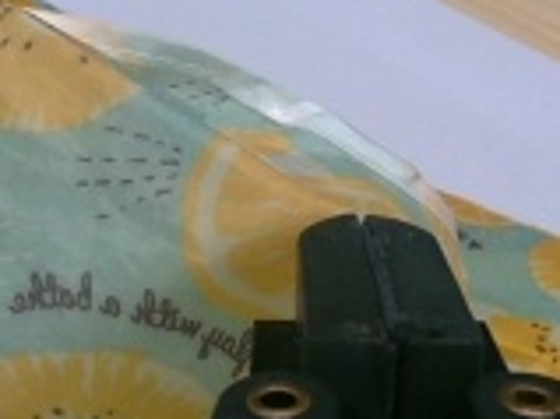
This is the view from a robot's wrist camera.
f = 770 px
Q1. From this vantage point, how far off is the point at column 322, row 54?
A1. About 32.4 centimetres

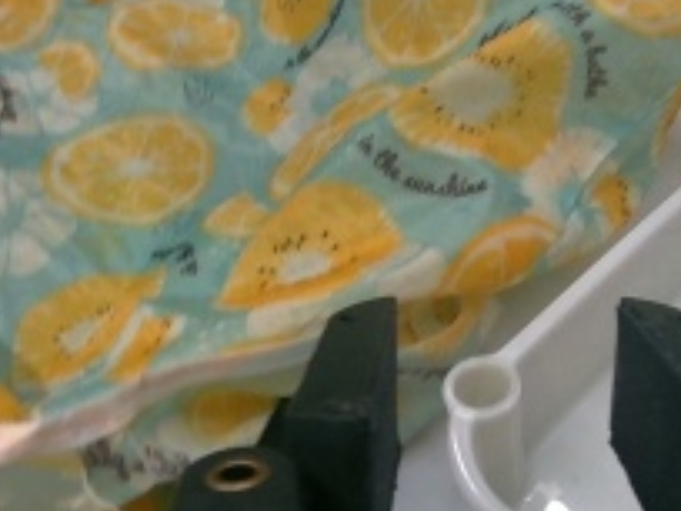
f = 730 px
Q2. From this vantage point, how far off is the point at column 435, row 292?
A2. About 16.8 centimetres

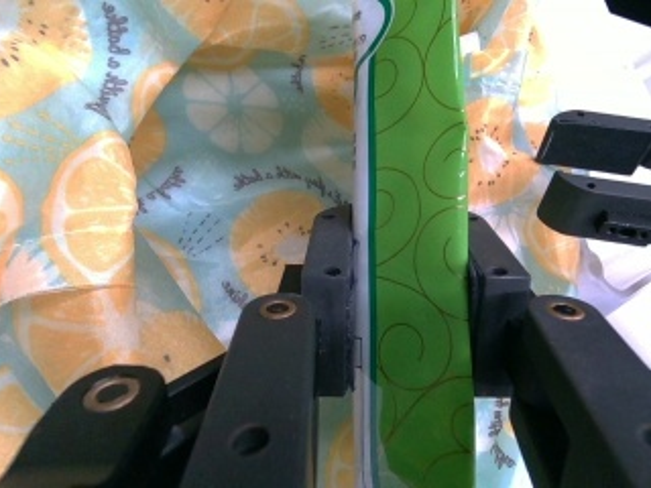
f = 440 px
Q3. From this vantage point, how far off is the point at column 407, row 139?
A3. About 8.9 centimetres

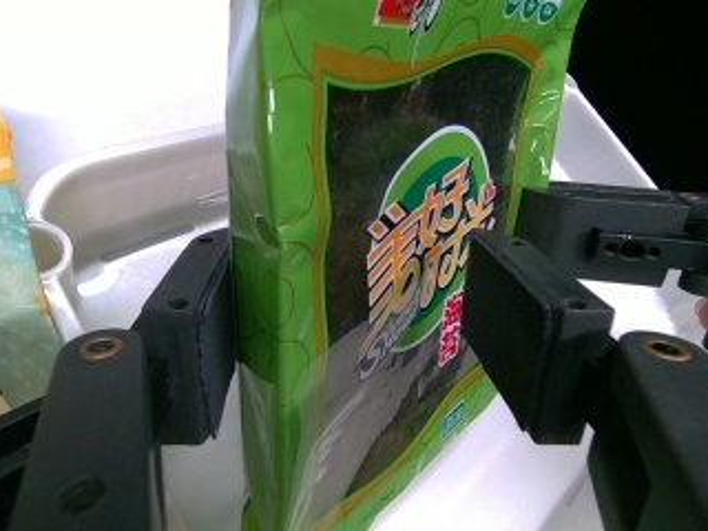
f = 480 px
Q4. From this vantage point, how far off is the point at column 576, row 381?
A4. About 7.6 centimetres

